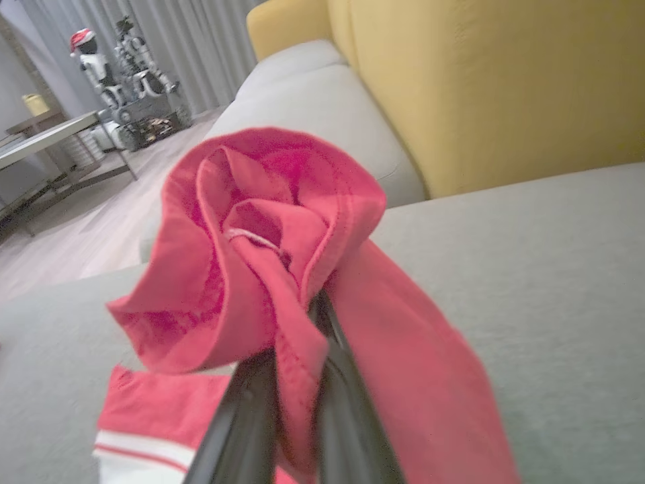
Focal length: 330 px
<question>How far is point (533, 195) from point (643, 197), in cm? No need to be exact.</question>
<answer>9</answer>
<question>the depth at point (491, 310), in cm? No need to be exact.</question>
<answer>24</answer>
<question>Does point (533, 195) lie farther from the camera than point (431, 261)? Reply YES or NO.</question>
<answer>YES</answer>
